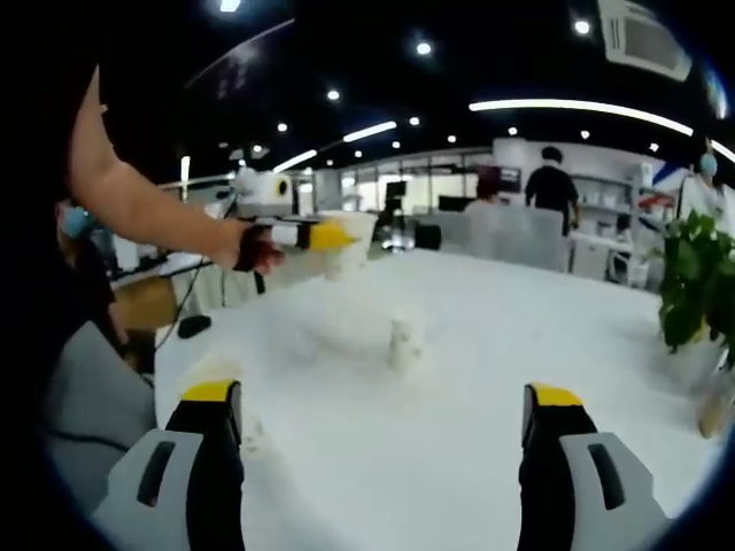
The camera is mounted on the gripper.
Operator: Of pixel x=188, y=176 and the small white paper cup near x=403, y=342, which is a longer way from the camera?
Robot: Pixel x=188, y=176.
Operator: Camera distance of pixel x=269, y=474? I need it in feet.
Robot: It's roughly 0.6 feet from the lens.
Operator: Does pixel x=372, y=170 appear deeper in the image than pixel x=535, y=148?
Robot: Yes
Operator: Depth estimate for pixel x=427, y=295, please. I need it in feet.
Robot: Estimated at 2.2 feet.
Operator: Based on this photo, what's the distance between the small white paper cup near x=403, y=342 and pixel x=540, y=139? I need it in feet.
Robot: 17.3 feet
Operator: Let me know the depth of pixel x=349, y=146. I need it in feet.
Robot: Its depth is about 17.3 feet.
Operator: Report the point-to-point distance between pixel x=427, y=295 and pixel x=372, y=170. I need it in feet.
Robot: It's about 18.1 feet.
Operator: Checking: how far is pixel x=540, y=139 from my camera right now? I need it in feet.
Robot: Looks like 11.3 feet.
